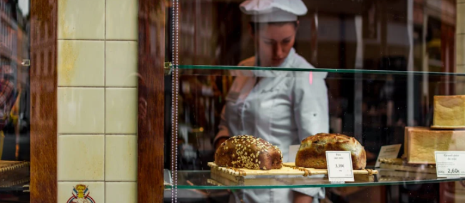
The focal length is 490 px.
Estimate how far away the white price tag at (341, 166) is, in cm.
148.1
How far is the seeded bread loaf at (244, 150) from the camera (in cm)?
154.4
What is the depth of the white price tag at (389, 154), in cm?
184.9
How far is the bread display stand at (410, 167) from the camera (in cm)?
170.7
